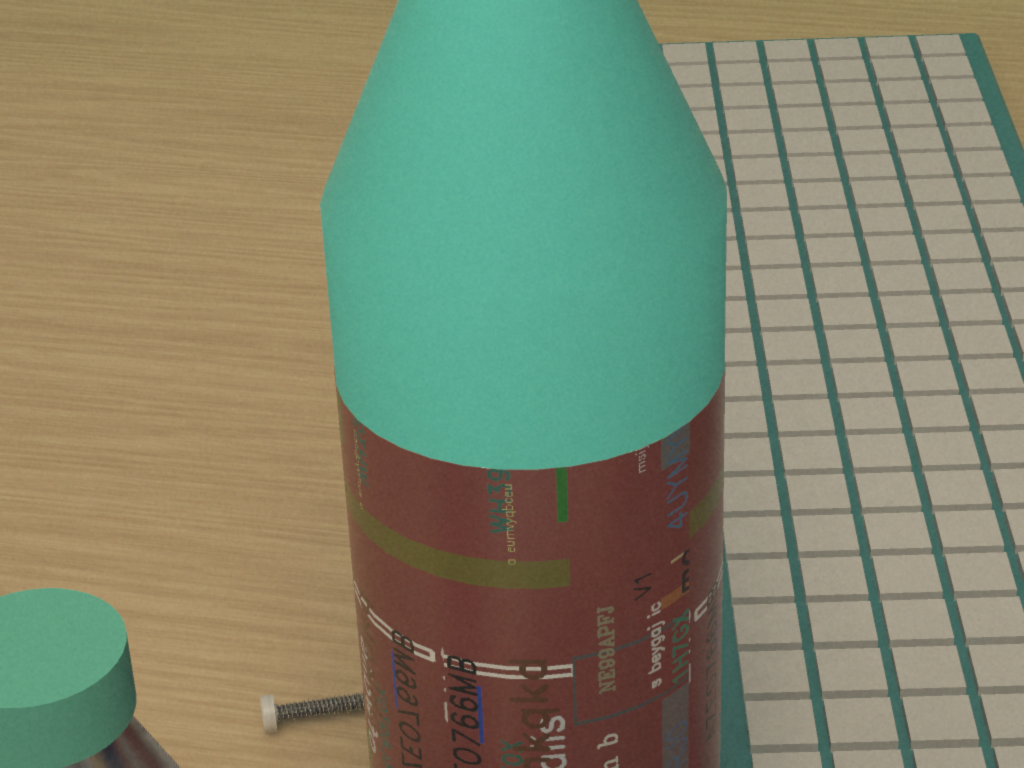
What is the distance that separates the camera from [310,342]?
0.77 meters

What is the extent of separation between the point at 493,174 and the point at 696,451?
0.241ft

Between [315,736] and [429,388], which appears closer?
[429,388]

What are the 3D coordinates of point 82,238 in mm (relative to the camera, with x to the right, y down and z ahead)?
(-149, -50, 834)

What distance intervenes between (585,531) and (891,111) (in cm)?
44.0

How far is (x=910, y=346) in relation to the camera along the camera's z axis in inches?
28.28

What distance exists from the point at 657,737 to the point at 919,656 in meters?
0.14

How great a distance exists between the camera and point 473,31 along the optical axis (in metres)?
0.41

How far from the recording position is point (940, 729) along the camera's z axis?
0.57 meters

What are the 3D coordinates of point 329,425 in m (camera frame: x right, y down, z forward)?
(-0.055, 0.013, 0.729)

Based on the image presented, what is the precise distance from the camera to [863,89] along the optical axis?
866 millimetres

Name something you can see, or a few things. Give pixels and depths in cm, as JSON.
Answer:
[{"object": "keyboard", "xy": [869, 400], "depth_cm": 69.4}]

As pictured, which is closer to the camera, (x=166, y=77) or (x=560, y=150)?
(x=560, y=150)

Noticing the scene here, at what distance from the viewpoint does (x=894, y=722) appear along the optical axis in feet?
1.89

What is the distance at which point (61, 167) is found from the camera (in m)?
0.88

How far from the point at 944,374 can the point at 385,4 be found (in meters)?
0.37

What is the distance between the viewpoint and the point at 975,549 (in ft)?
2.08

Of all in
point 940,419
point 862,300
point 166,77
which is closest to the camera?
point 940,419
